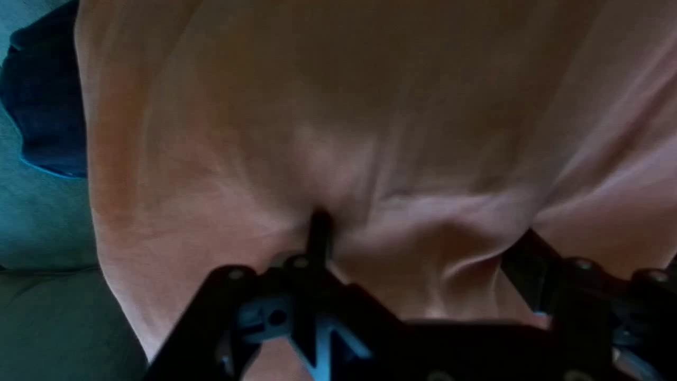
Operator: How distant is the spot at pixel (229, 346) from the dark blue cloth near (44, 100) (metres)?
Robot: 0.343 metres
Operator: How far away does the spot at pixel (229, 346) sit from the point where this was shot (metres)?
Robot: 0.089 metres
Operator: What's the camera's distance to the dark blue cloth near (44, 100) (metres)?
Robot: 0.325 metres
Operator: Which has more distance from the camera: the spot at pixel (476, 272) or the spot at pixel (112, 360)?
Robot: the spot at pixel (112, 360)
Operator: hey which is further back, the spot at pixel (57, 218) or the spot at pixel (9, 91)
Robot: the spot at pixel (57, 218)
